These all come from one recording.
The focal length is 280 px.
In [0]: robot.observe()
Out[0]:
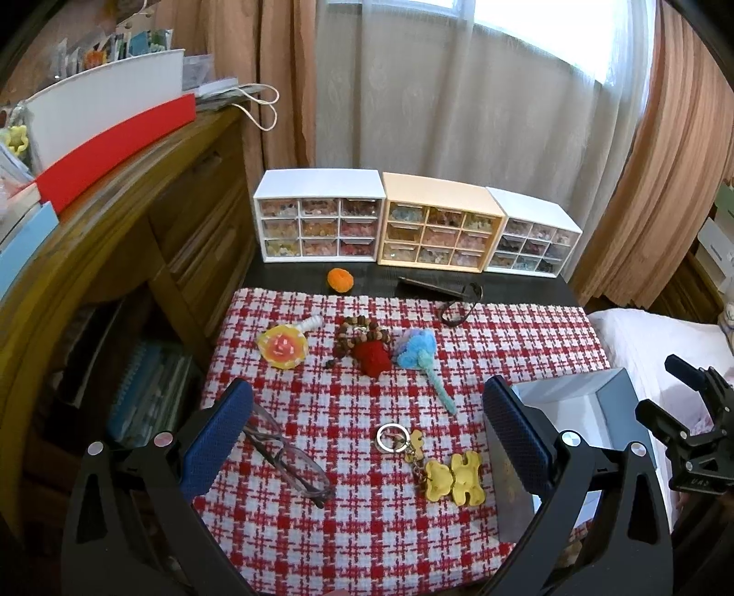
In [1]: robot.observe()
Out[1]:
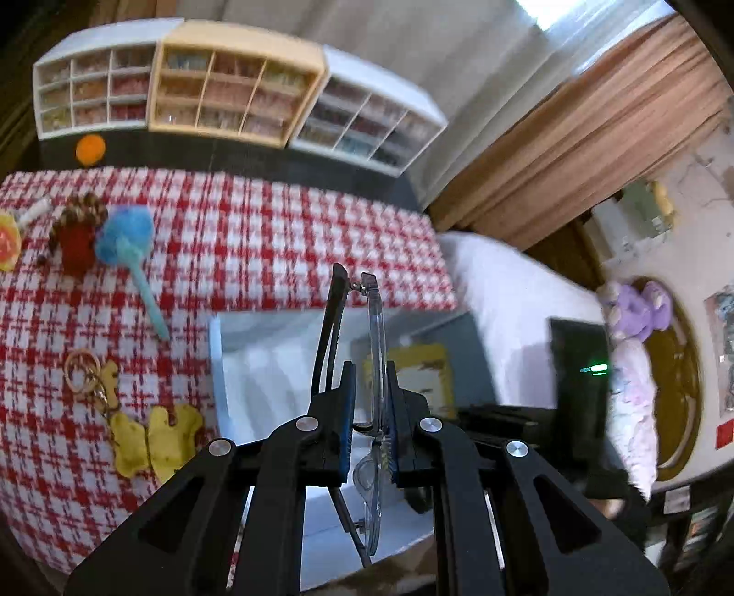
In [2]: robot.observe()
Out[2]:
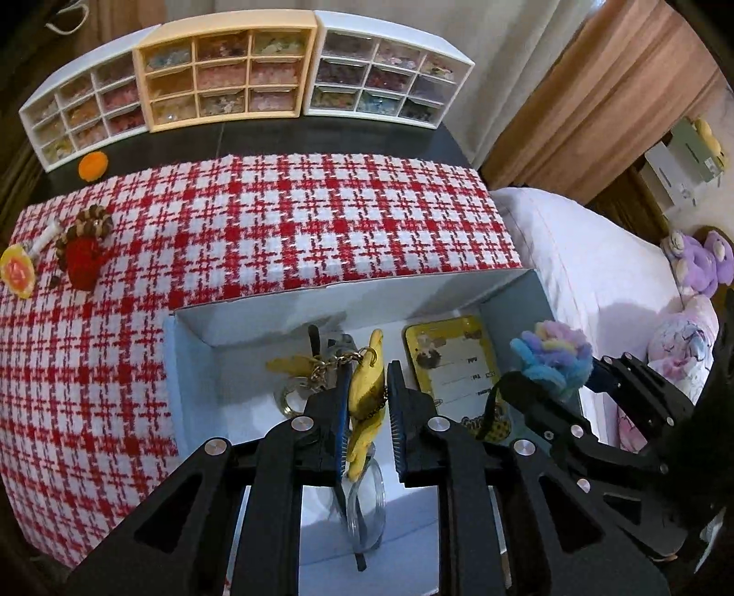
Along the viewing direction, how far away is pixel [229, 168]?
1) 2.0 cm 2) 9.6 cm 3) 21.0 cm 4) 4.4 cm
3)
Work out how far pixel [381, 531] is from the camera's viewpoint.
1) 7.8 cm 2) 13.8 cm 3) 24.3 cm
2)
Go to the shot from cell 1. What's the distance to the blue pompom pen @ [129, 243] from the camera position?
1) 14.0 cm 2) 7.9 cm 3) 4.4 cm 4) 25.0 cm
1)
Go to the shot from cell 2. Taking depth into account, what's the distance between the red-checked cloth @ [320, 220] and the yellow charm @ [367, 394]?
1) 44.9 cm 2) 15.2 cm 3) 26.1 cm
2)
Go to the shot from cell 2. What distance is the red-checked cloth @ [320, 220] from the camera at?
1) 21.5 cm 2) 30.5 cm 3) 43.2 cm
1)
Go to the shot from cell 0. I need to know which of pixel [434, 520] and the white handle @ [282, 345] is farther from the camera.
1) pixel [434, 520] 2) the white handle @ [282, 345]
2)
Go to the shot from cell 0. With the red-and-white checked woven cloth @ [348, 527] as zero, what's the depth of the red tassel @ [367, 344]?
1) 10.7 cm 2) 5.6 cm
1)
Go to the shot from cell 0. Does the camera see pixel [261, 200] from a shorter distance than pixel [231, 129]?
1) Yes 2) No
1)
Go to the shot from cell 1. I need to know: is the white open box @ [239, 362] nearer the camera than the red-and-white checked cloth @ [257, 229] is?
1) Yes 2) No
1)
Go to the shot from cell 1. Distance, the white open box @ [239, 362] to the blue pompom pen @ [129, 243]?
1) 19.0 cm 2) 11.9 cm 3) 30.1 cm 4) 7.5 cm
2)
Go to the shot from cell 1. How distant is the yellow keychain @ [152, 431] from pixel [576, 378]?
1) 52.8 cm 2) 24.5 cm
2)
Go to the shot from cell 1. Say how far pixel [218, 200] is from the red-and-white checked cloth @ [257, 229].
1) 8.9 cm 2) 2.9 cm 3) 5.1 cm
3)
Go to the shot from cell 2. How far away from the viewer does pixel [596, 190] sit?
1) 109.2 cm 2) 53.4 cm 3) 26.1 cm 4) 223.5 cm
1)
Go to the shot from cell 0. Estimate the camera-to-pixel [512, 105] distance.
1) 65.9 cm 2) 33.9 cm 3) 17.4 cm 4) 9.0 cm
1)
